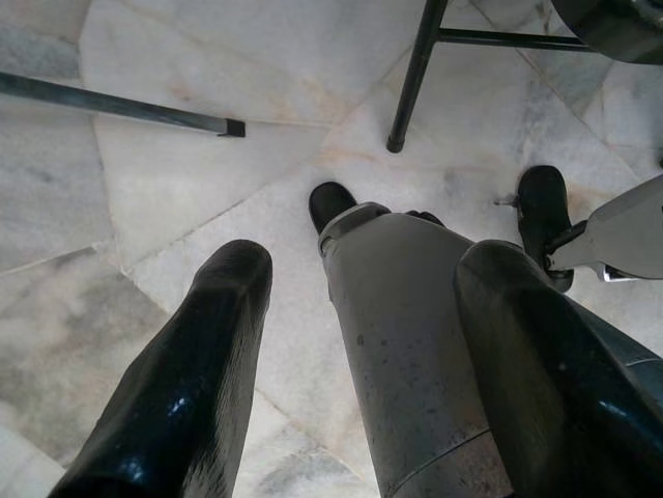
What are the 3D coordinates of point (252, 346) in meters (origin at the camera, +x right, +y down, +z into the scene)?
(-0.016, 0.019, 0.083)

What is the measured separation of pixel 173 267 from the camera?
0.566 meters

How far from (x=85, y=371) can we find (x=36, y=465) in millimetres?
151

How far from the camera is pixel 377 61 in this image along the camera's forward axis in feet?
1.824

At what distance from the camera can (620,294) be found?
0.602m

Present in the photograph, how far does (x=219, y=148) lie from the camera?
0.557m

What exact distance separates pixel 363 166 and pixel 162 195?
0.275 metres

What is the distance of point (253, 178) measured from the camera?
1.847 ft

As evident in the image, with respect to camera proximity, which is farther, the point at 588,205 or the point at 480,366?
the point at 588,205

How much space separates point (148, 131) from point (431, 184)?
389mm

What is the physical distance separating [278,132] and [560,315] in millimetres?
533

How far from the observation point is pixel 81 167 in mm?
547

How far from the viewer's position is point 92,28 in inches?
20.90

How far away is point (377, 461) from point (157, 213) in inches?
20.85

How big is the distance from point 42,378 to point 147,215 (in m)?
0.272

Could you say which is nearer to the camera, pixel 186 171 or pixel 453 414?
pixel 453 414

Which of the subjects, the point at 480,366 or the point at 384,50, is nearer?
the point at 480,366

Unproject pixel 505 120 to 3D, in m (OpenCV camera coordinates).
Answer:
(0.238, -0.178, 0.574)

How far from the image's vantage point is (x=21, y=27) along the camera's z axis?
1.719ft

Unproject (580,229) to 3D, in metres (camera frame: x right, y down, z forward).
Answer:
(0.281, -0.022, 0.469)

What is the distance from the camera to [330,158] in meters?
0.567
